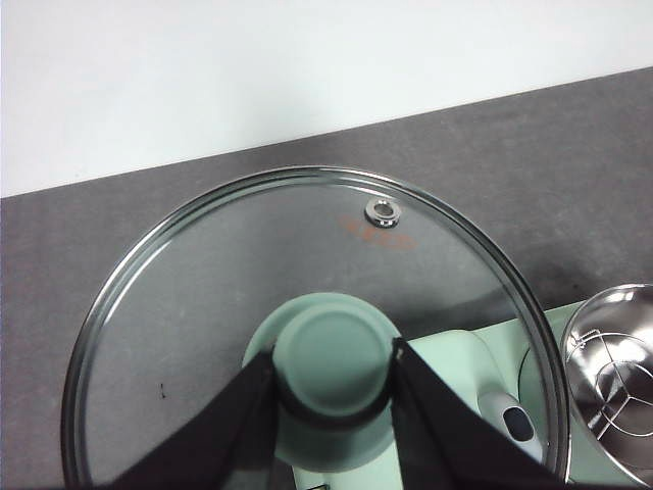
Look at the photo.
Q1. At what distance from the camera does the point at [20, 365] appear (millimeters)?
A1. Approximately 476 mm

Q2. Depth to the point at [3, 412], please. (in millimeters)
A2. Approximately 454 mm

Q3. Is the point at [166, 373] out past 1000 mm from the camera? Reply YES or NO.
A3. NO

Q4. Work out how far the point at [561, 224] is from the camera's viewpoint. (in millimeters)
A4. Approximately 558 mm

